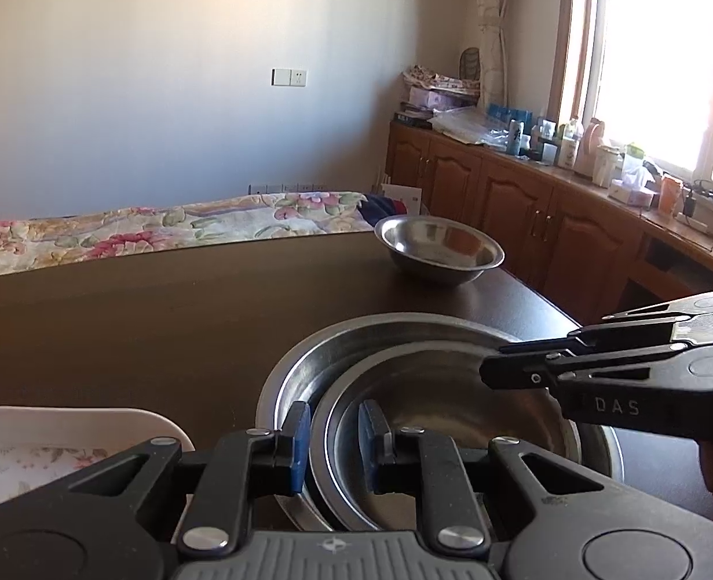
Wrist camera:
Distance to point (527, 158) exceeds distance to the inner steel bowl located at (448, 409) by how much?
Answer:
Point (527, 158) is 1.40 m farther back.
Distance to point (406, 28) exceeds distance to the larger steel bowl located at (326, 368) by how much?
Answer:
Point (406, 28) is 1.82 m farther back.
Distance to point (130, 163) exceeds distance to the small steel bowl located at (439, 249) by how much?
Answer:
Point (130, 163) is 1.31 m farther back.
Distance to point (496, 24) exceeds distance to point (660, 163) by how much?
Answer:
Point (496, 24) is 0.40 m farther back.
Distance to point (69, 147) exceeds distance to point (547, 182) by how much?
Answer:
Point (69, 147) is 0.21 m farther back.
